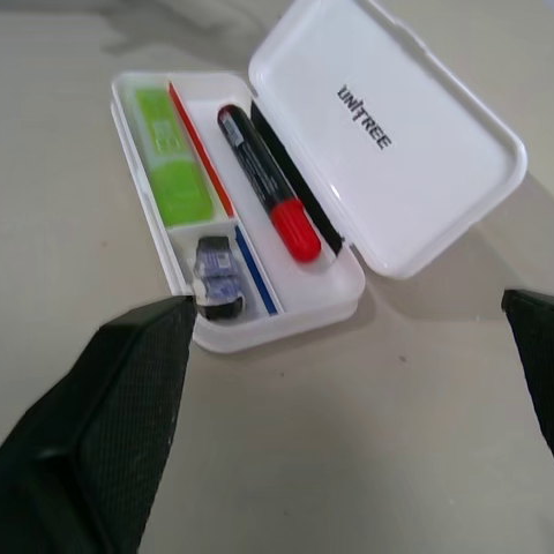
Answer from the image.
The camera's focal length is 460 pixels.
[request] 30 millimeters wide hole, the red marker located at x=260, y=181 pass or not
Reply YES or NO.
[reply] YES.
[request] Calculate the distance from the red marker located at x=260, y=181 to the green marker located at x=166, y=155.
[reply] 53 millimeters.
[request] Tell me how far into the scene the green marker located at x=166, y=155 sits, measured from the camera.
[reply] 252 millimeters.
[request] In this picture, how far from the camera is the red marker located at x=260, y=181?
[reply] 257 millimeters.
